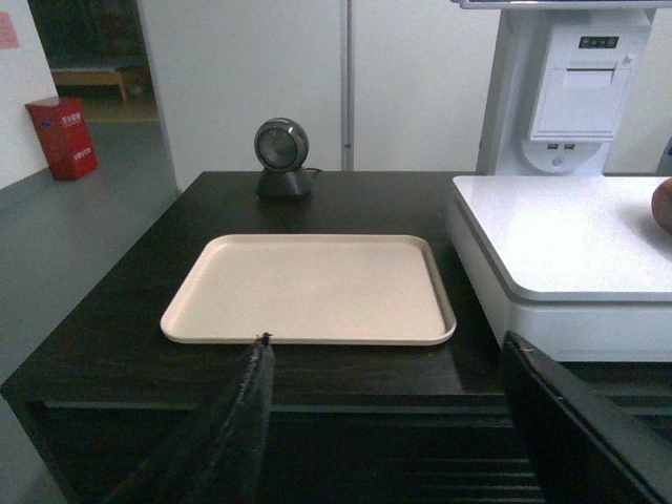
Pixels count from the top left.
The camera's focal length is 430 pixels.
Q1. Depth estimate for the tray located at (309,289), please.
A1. About 50.1 centimeters.

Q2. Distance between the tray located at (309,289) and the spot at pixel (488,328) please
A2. About 20.5 centimeters.

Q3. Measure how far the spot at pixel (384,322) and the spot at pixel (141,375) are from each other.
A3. About 24.0 centimeters.

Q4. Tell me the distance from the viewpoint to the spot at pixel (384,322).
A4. About 44.5 centimeters.

